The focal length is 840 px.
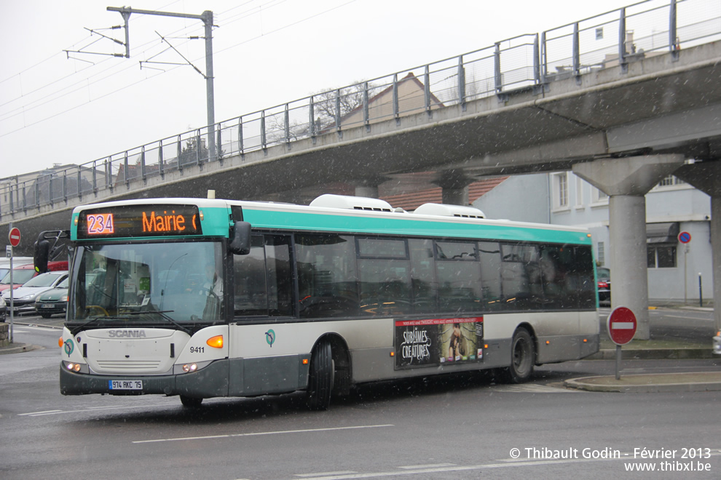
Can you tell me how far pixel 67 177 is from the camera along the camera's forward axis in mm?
42094

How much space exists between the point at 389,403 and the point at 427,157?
1673 cm

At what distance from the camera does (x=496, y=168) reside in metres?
27.8

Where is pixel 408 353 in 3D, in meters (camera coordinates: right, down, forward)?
(0.74, 1.73, 12.81)

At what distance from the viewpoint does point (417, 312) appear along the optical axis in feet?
42.9

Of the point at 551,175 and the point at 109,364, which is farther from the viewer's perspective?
the point at 551,175

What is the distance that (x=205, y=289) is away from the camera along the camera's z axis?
10.1 meters

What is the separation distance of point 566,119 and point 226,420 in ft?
48.3

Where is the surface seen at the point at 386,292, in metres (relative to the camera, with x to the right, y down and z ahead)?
(0.39, 0.79, 12.59)

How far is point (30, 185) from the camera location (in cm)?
4528

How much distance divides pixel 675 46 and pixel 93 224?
43.2 ft

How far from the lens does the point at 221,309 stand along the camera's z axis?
400 inches

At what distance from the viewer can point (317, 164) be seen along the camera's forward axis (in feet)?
99.4

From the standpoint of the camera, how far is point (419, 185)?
36.0 meters

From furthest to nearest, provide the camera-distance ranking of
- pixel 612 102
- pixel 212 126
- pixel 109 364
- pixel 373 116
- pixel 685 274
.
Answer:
1. pixel 685 274
2. pixel 212 126
3. pixel 373 116
4. pixel 612 102
5. pixel 109 364

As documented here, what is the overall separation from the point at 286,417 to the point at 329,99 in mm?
17347

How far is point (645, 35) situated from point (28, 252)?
194 ft

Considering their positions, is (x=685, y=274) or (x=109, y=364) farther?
(x=685, y=274)

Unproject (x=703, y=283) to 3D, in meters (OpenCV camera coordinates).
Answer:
(17.02, 2.15, 41.59)

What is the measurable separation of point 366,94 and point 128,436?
18.2 m

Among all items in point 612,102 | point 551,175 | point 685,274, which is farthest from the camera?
point 551,175

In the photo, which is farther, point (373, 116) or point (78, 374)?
point (373, 116)

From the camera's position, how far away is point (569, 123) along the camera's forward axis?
22438 mm
